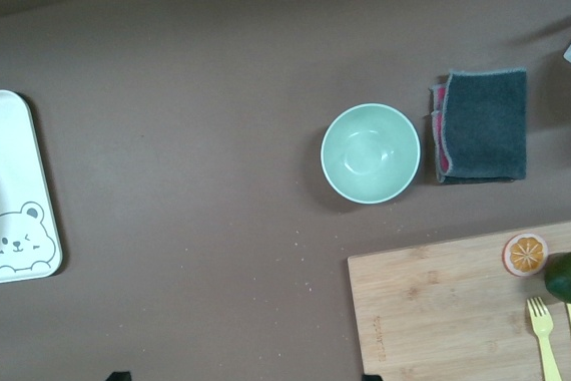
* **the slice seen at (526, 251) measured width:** 0.057 m
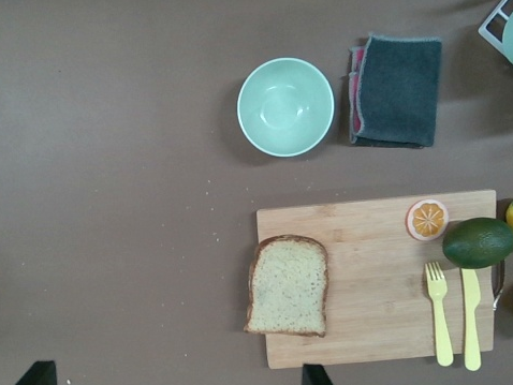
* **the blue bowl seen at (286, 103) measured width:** 0.119 m
